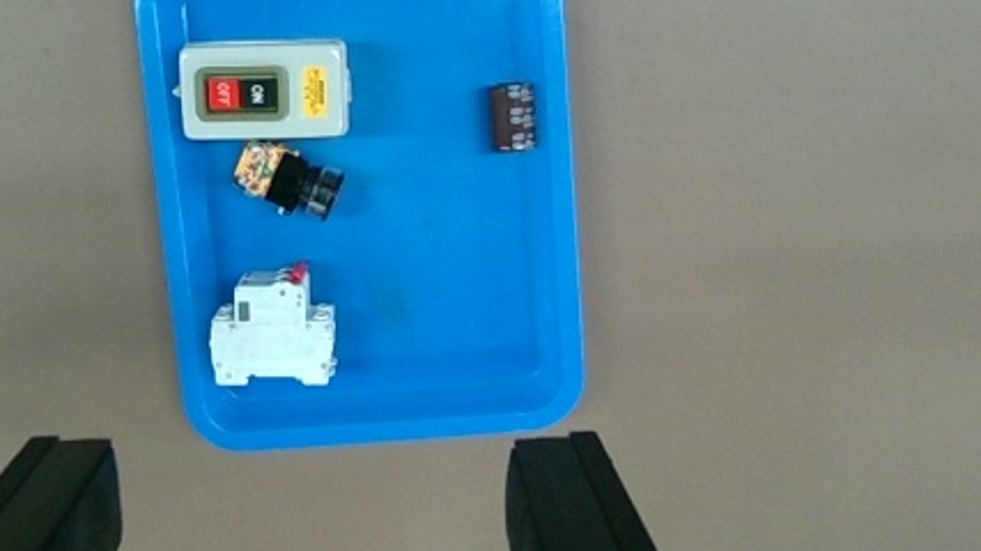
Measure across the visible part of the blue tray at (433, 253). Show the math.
Real span ≈ 26.3 cm
Opposite edges: (159, 200), (569, 168)
Span in the image = √((569 - 159)² + (200 - 168)²) = 411 px
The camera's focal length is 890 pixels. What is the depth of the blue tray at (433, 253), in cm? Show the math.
Distance from the camera = focal length × real span / span in the image = 890 × 26.3 / 411 = 57.0 cm
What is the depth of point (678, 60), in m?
0.579
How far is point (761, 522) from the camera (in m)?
0.625
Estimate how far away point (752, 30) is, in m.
0.575
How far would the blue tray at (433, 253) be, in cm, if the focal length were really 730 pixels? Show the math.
Distance from the camera = focal length × real span / span in the image = 730 × 26.3 / 411 = 46.7 cm
